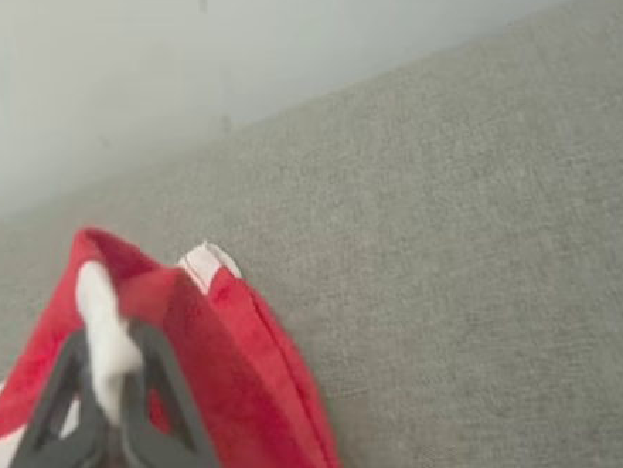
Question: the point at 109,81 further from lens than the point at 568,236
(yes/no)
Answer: Yes

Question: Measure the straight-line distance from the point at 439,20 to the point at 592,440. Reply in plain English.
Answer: roughly 337 mm

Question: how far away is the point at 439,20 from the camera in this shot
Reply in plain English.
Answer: 459 mm, roughly.

